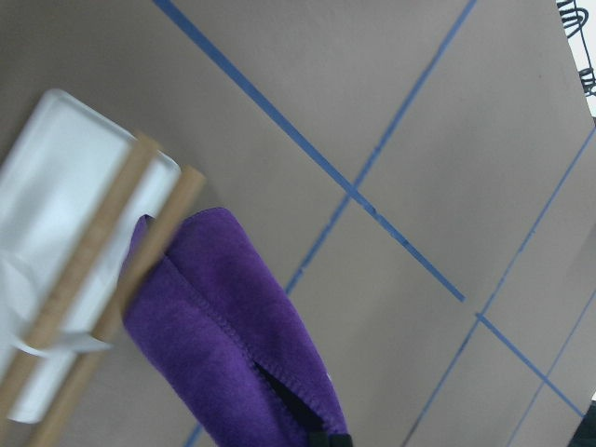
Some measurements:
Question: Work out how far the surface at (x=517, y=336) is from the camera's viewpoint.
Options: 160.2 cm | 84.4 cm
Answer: 84.4 cm

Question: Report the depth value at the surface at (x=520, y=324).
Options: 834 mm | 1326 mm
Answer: 834 mm

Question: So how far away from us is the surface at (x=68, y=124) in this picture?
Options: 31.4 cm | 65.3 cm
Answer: 31.4 cm

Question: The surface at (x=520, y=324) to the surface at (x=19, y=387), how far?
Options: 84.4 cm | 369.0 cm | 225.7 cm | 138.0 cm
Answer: 84.4 cm

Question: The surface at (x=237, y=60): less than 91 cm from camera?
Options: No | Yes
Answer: Yes

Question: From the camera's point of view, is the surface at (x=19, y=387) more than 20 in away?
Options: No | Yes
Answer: No

